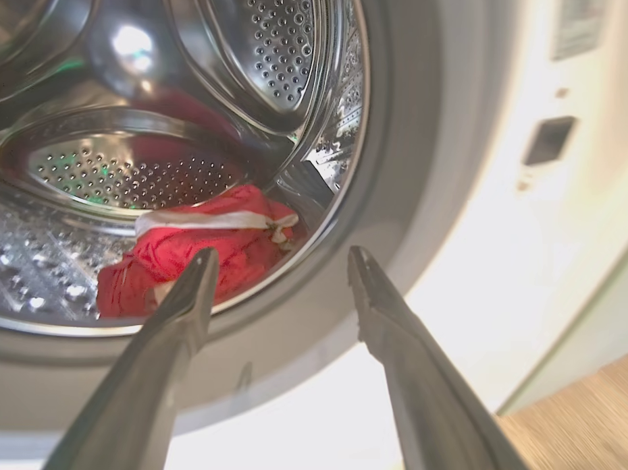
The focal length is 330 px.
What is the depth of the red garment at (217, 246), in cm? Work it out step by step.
Actual size ≈ 23.3 cm
Endpoints: (98, 282), (292, 225)
Size in pixels = √((292 - 98)² + (282 - 225)²) = 202 px
Distance = focal length × actual size / size in pixels = 330 × 23.3 / 202 = 38.1 cm
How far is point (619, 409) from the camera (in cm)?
49.9
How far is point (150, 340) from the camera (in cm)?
7.3
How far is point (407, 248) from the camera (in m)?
0.171
